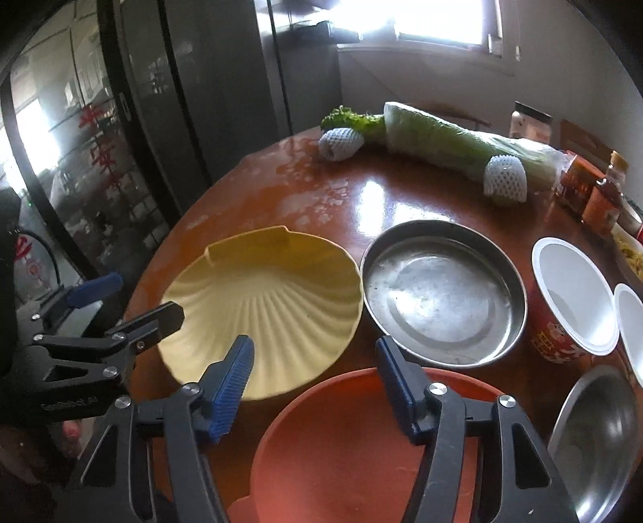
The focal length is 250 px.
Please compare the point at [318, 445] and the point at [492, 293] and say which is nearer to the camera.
the point at [318, 445]
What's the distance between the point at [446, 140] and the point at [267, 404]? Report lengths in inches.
about 14.5 in
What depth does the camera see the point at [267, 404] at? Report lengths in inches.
about 5.6 in
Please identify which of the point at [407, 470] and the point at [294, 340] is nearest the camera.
the point at [407, 470]
